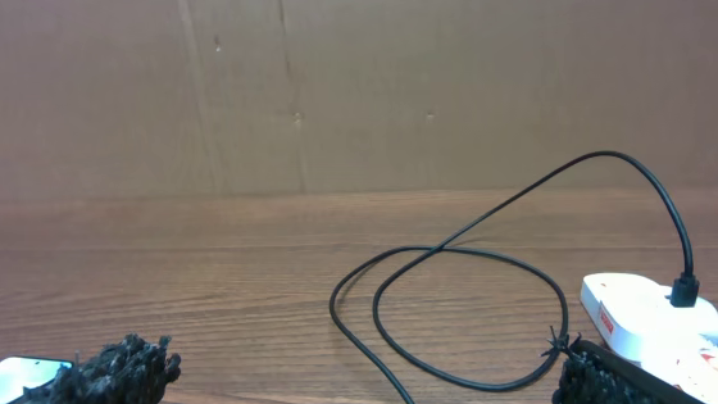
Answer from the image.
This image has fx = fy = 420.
Input: State the gripper-frame displacement from the fingertips to the phone. Reply in plain English.
Output: About 28.6 centimetres to the left, 19.3 centimetres down and 17.9 centimetres forward.
